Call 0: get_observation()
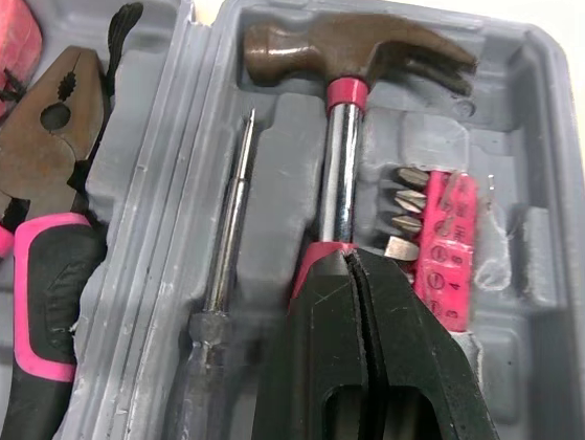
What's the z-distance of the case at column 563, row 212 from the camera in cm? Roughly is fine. Roughly 12 cm from the viewpoint.
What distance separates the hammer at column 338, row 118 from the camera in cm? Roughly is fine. It's roughly 13 cm from the lens.
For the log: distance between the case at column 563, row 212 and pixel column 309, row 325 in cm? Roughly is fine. It comes to 9 cm.
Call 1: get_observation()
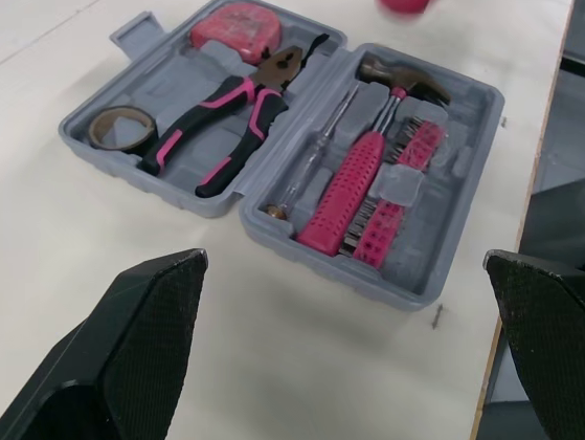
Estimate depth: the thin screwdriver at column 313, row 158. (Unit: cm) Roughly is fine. 26 cm.
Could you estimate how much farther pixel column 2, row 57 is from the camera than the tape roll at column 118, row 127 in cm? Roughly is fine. By about 5 cm.
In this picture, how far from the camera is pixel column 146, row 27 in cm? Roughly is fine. Its depth is about 30 cm.
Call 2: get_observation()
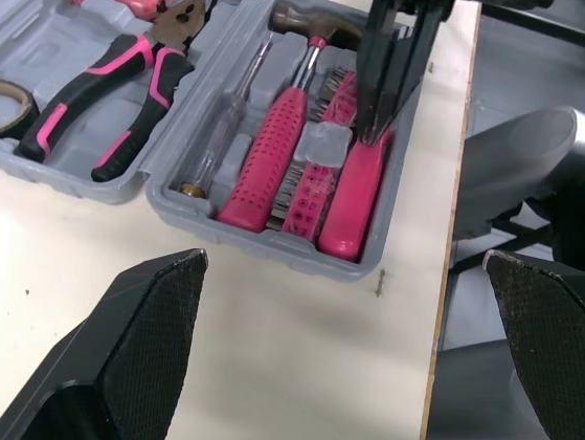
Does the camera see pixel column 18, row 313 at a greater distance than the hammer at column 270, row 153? no
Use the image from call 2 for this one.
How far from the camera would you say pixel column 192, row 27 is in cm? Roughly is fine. I'd estimate 27 cm.
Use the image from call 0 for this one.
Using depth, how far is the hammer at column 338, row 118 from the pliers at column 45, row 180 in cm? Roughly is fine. Around 9 cm, point to point.
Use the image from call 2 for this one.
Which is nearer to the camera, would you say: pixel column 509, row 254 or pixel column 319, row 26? Pretty sure it's pixel column 509, row 254.
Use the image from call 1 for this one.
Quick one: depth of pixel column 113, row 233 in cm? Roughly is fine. Pixel column 113, row 233 sits about 23 cm away.
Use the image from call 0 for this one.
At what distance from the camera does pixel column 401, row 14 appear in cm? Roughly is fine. I'd estimate 14 cm.
